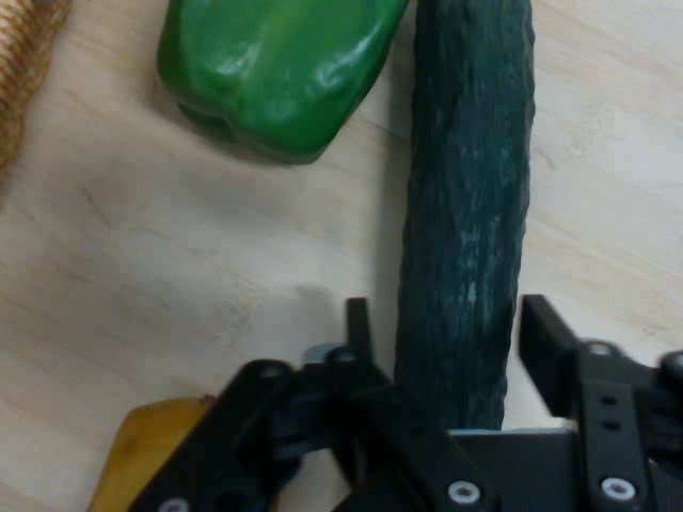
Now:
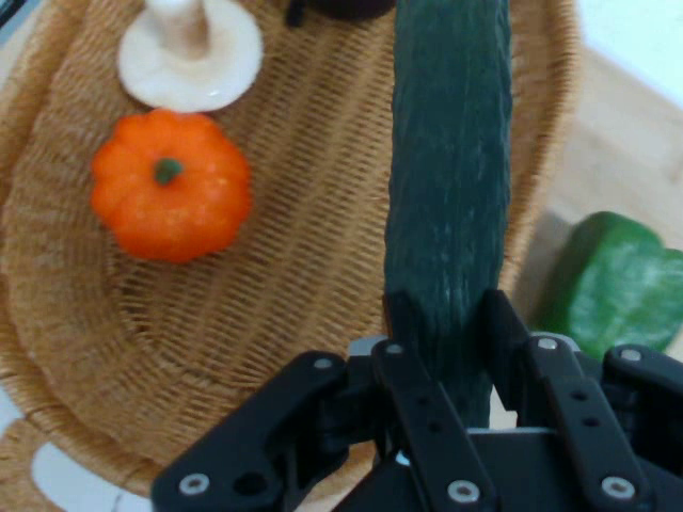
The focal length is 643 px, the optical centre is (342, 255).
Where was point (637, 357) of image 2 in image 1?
moved
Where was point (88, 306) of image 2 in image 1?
out of view
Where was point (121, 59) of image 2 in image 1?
out of view
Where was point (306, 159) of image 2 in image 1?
out of view
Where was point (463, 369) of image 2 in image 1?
moved
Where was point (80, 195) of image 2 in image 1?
out of view
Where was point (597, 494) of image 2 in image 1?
on the gripper
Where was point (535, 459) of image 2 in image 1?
on the gripper
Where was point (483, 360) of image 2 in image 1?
moved
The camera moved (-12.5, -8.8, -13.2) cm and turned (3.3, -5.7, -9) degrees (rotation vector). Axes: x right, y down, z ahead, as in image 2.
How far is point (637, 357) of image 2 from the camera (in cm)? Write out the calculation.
Same point in image 1: it moved, so can't triangulate
Estimated depth ≈ 14.7 cm
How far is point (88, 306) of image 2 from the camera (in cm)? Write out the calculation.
Same point in image 1: out of view, so can't triangulate
Estimated depth ≈ 36.4 cm
